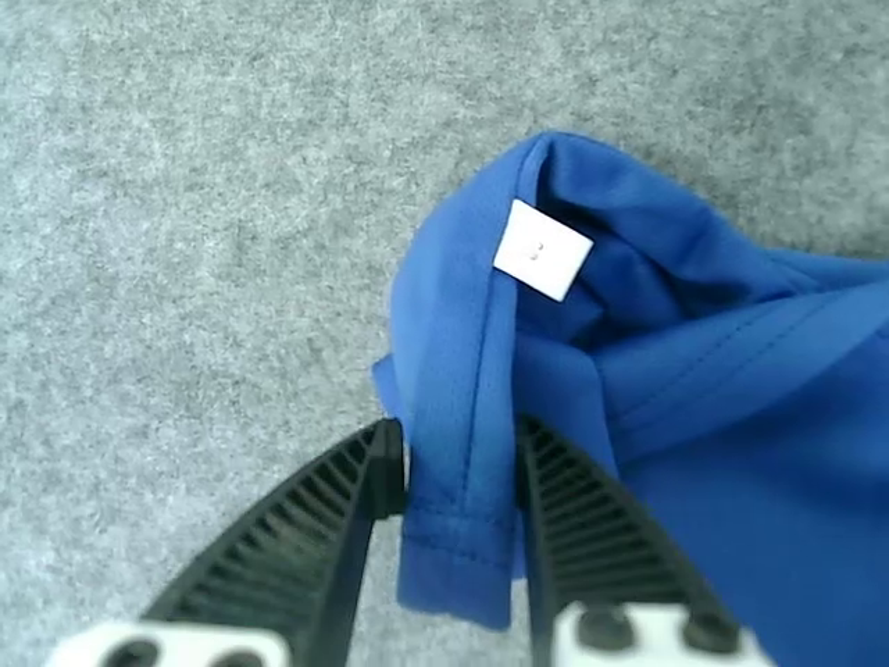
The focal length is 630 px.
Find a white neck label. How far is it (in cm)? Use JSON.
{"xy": [541, 250], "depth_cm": 12.6}
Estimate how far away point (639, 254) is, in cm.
15.2
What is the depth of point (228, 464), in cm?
18.2
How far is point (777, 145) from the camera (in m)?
0.171
